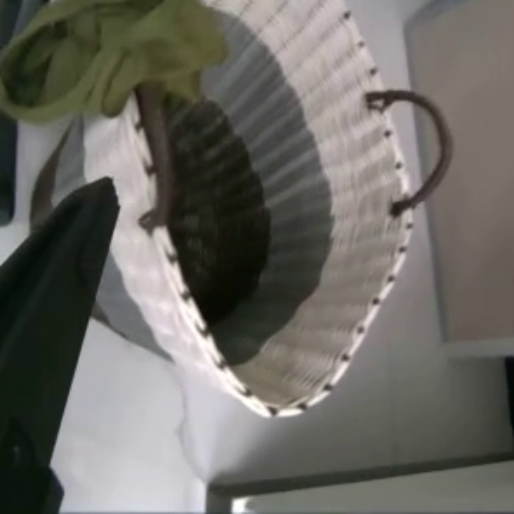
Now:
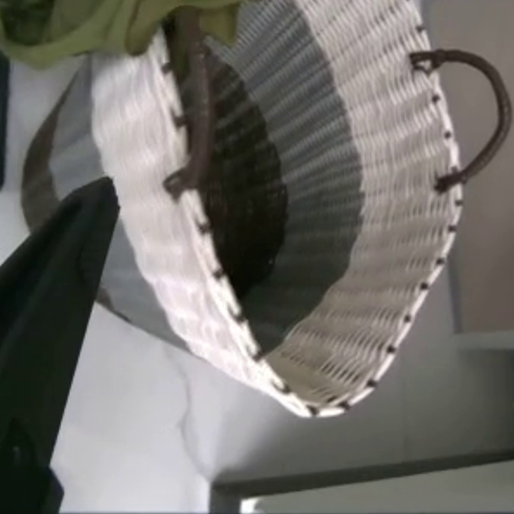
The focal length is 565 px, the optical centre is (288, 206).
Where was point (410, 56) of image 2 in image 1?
[366, 95]
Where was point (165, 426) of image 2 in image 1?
[164, 433]
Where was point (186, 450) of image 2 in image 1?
[184, 455]
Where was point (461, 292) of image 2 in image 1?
[446, 302]
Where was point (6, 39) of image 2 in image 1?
[8, 100]
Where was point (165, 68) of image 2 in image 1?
[138, 126]
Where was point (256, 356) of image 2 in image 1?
[221, 365]
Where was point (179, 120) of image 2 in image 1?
[150, 169]
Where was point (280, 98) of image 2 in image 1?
[261, 130]
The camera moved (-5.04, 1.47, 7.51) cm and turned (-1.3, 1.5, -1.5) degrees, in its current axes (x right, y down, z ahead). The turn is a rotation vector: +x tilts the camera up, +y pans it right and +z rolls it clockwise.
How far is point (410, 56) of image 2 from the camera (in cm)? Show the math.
Match in image 1: (366, 95)
Lens distortion: small
With the camera's turn undone = (366, 95) rotated by (1.3, -1.5, 1.5) degrees = (354, 84)
Parallax in x = 354 - 410 = -56 px
Pixels from centre = 354 - 288 = 66 px
Depth = (focal length * move right - pixels from centre * move ahead) / parallax = (565 * (-5.04) - 66 * 7.51) / (-56) = (-2847.6 - 495.66) / (-56) = -3343.26 / (-56) = 59.7 cm
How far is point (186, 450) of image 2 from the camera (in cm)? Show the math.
Match in image 1: (184, 455)
Lens distortion: small
With the camera's turn undone = (184, 455) rotated by (1.3, -1.5, 1.5) degrees = (163, 438)
Parallax in x = 163 - 186 = -23 px
Pixels from centre = 163 - 288 = -125 px
Depth = (focal length * move right - pixels from centre * move ahead) / parallax = (565 * (-5.04) - (-125) * 7.51) / (-23) = (-2847.6 - (-938.75)) / (-23) = -1908.85 / (-23) = 83.0 cm
